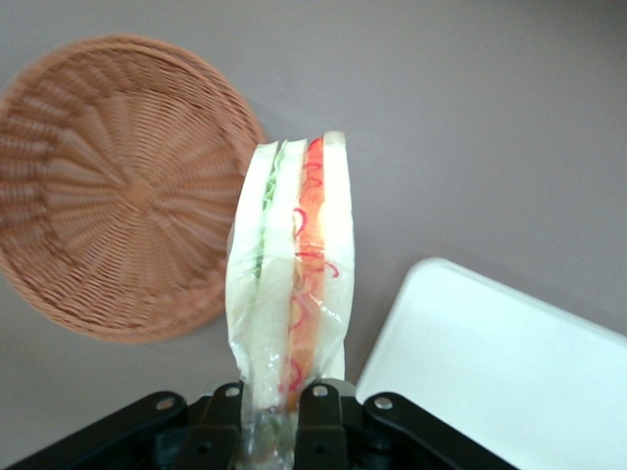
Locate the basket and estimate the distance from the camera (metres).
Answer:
[118, 185], 0.404 metres

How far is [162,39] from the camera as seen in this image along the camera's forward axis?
15.83 inches

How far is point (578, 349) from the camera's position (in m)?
0.421

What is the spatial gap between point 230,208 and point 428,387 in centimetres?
29.7

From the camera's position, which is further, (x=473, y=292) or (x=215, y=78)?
(x=473, y=292)

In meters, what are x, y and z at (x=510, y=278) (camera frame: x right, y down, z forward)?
(0.215, 0.043, 0.418)

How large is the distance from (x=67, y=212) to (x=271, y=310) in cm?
37.3

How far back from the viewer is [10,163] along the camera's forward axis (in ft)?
1.243

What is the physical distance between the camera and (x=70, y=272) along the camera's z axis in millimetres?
405

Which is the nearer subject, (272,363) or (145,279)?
(272,363)

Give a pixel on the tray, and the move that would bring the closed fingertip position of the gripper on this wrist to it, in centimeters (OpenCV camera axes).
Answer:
[489, 361], offset (20.6, 8.4, 26.1)

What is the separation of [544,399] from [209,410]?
449 millimetres

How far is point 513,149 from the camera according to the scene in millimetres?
406

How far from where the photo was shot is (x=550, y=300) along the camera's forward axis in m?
0.419

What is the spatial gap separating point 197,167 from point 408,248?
9.52 inches

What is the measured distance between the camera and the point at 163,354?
432 millimetres

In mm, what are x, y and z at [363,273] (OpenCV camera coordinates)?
(53, 37, 421)

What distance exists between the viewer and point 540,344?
42.1 cm

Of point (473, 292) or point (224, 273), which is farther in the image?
point (473, 292)
